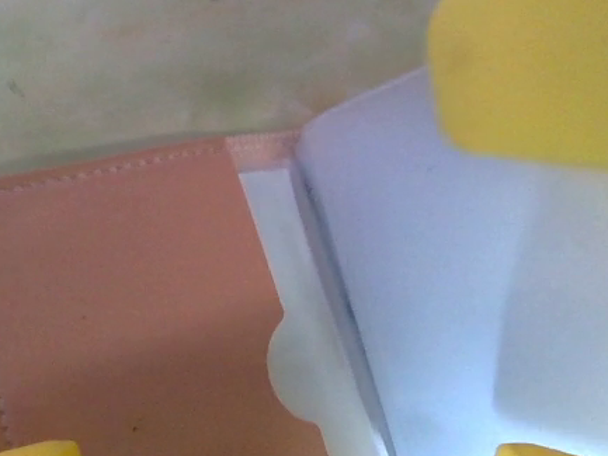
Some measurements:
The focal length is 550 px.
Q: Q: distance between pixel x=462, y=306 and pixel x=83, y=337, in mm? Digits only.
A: 76
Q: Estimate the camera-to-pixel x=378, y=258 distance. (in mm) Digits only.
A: 119
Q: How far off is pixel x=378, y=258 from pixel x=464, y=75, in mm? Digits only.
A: 66
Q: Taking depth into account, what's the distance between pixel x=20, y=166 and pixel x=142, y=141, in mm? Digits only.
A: 27
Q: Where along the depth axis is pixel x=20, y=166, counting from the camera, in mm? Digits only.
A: 119
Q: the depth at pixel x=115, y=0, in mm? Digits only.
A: 135
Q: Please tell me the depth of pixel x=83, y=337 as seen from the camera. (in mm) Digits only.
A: 103
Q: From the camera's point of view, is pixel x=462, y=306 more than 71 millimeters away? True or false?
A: true
